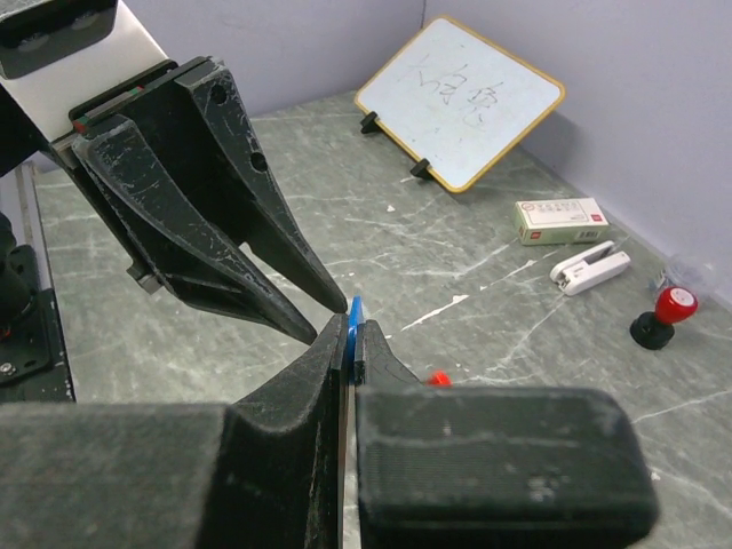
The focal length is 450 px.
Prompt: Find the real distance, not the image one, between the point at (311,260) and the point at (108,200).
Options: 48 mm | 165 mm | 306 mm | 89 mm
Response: 89 mm

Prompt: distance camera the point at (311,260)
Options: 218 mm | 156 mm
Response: 218 mm

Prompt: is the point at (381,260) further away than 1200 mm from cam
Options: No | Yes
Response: No

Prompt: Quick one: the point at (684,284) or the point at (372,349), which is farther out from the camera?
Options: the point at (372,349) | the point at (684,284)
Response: the point at (684,284)

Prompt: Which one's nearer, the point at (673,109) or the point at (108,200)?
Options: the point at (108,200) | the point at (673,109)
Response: the point at (108,200)

